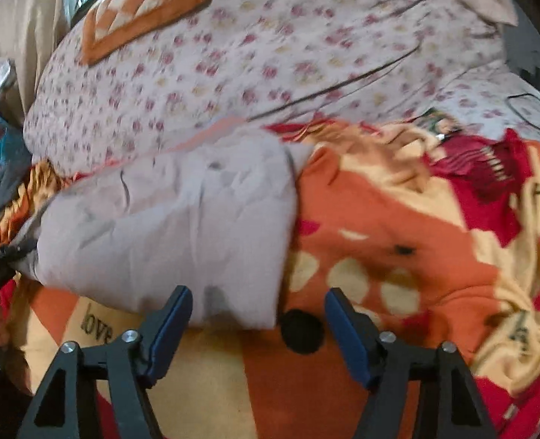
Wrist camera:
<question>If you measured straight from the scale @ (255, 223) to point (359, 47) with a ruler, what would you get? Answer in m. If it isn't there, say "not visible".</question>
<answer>not visible</answer>
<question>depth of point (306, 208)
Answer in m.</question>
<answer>Approx. 0.201 m.</answer>
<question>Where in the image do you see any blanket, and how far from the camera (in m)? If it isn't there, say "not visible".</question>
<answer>(397, 214), 0.179 m</answer>
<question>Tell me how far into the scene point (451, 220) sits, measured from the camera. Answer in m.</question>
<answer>Approx. 0.175 m.</answer>
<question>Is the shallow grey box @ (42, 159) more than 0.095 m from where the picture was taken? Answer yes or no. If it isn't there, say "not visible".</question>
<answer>not visible</answer>
